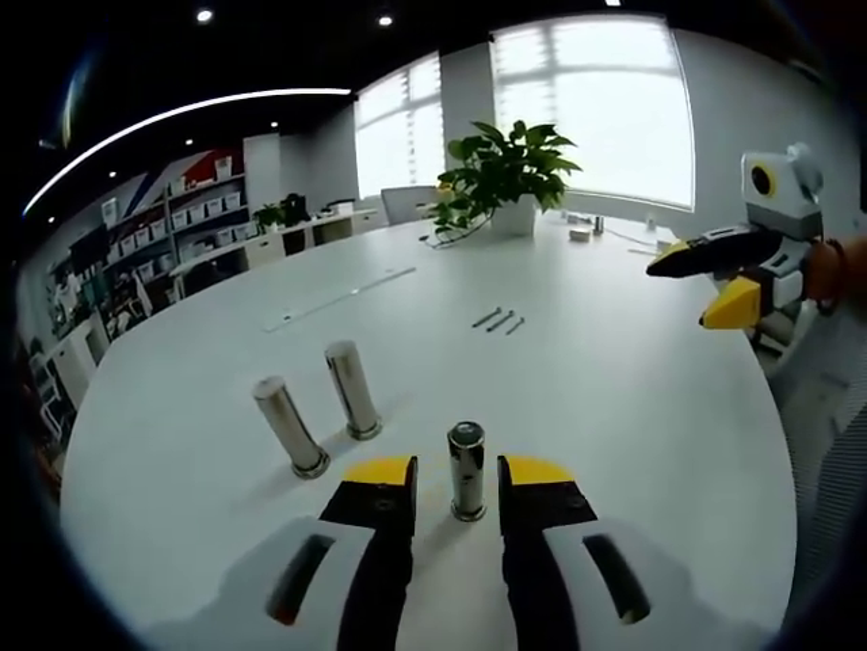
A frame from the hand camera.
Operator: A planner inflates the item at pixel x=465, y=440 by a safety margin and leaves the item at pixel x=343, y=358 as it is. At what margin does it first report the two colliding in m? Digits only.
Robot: 0.078
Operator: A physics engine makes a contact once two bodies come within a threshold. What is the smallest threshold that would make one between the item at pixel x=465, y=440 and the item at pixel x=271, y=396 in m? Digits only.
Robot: 0.084
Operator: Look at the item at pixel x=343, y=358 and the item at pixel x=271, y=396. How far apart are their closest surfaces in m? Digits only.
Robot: 0.024
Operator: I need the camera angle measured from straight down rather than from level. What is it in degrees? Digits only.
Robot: 63
